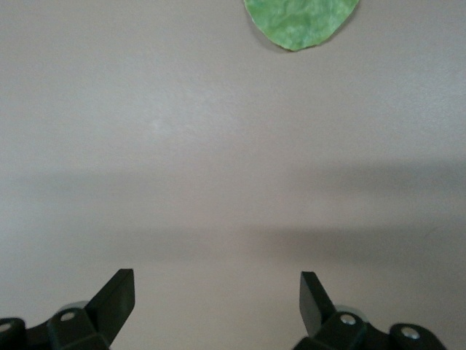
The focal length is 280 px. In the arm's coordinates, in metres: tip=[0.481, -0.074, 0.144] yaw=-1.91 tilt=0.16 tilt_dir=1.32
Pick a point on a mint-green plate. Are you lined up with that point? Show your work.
Mint-green plate: pixel (296, 25)
Going straight down, the gripper lands at: (247, 219)
Gap right in the picture: about 0.052 m
Gap up in the picture: about 0.200 m
Picture right, in the arm's axes = (cos(yaw), sin(yaw)) = (cos(-1.91), sin(-1.91)) = (-0.333, -0.943)
Picture up, in the arm's axes = (-sin(yaw), cos(yaw)) = (0.943, -0.333)
Move = gap right * picture right + gap up * picture up = 0.052 * (-0.333, -0.943) + 0.200 * (0.943, -0.333) = (0.171, -0.116) m
Target = tip + move = (0.481, -0.074) + (0.171, -0.116) = (0.652, -0.190) m
Length of the move = sqrt(0.171^2 + (-0.116)^2) = 0.207 m
Lined up (within 0.02 m)? 0.207 >= 0.02, so no
